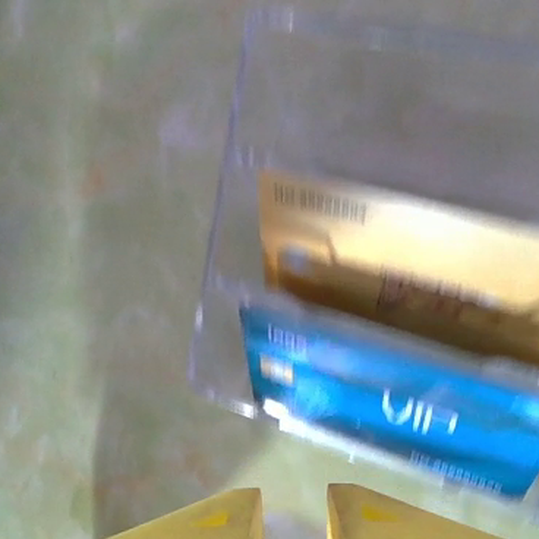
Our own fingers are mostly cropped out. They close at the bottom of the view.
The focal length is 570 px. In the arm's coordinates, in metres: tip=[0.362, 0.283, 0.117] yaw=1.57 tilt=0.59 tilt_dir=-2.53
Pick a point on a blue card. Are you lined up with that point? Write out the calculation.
Blue card: pixel (426, 413)
Going straight down, the gripper lands at: (389, 425)
Offset right in the picture ≈ 0.012 m
Offset up in the picture ≈ 0.005 m
Picture right, in the arm's axes = (cos(yaw), sin(yaw)) = (cos(1.57), sin(1.57)) = (0.001, 1.000)
Picture up, in the arm's axes = (-sin(yaw), cos(yaw)) = (-1.000, 0.001)
Move = offset right × picture right + offset up × picture up = 0.012 × (0.001, 1.000) + 0.005 × (-1.000, 0.001) = (-0.005, 0.012) m
Target = tip + move = (0.362, 0.283) + (-0.005, 0.012) = (0.357, 0.295) m
Distance to move = √((-0.005)² + 0.012²) = 0.013 m
Lined up (within 0.02 m)? 0.013 < 0.02, so yes
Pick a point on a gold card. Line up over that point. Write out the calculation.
Gold card: pixel (441, 268)
Going straight down, the gripper lands at: (389, 425)
Offset right in the picture ≈ 0.019 m
Offset up in the picture ≈ 0.043 m
Picture right, in the arm's axes = (cos(yaw), sin(yaw)) = (cos(1.57), sin(1.57)) = (0.001, 1.000)
Picture up, in the arm's axes = (-sin(yaw), cos(yaw)) = (-1.000, 0.001)
Move = offset right × picture right + offset up × picture up = 0.019 × (0.001, 1.000) + 0.043 × (-1.000, 0.001) = (-0.043, 0.019) m
Target = tip + move = (0.362, 0.283) + (-0.043, 0.019) = (0.319, 0.302) m
Distance to move = √((-0.043)² + 0.019²) = 0.047 m
Lined up already (within 0.02 m)? 0.047 ≥ 0.02, so no
